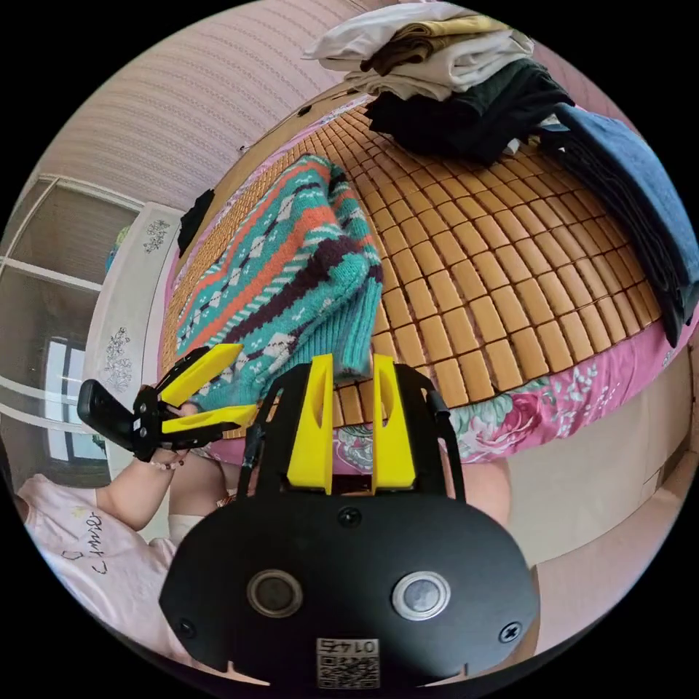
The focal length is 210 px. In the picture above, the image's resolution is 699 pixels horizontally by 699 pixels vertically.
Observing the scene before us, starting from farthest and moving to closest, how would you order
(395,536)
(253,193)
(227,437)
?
(253,193) > (227,437) > (395,536)

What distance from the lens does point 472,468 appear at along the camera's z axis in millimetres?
155

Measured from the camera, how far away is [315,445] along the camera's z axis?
0.069 meters

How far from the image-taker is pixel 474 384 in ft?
0.458

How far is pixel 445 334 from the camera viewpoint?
0.157 m

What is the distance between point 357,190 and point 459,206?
0.496ft

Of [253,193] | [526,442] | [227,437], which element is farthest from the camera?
[253,193]

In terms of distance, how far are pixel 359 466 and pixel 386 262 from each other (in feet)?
0.709

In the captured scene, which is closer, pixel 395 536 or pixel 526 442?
pixel 395 536

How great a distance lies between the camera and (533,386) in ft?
0.384

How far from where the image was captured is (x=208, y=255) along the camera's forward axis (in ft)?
1.856

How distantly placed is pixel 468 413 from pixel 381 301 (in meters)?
0.126

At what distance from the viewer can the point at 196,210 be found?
918mm

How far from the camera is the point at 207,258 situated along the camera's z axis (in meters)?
0.563

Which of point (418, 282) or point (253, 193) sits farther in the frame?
point (253, 193)

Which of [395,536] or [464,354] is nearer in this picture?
[395,536]

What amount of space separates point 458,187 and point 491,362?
0.628 ft

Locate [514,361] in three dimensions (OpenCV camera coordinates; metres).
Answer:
(0.122, 0.004, 0.125)

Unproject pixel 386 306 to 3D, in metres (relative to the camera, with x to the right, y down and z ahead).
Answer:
(0.033, -0.046, 0.188)

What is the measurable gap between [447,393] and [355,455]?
0.110 metres

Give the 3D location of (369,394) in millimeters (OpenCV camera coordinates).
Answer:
(17, 35, 184)

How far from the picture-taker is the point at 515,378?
0.402 feet

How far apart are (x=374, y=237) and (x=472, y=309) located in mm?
133
